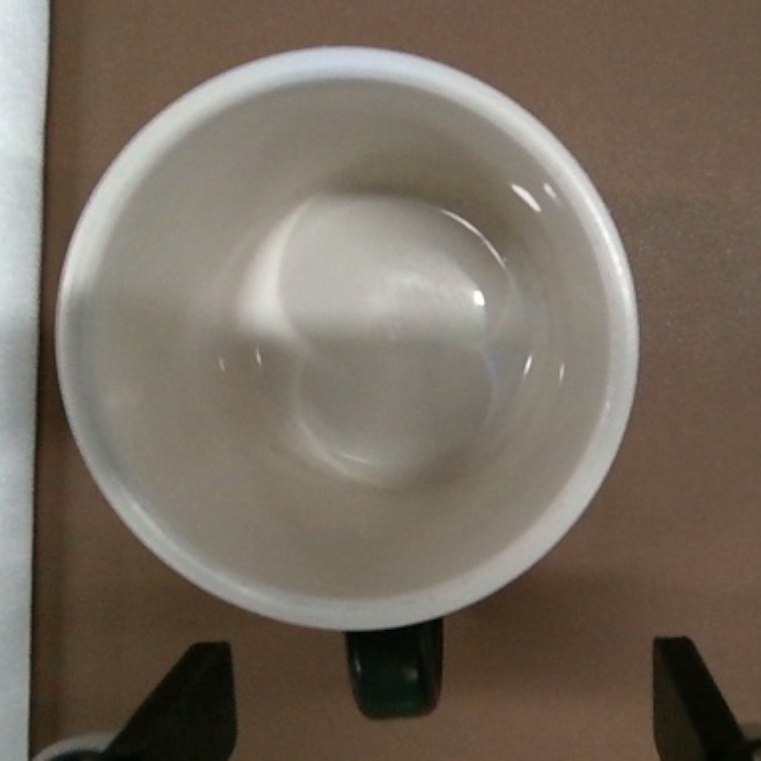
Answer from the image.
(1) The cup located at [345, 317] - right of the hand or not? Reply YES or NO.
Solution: NO
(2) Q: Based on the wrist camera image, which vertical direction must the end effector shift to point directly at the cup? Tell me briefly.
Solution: Up, as the camera sees it.
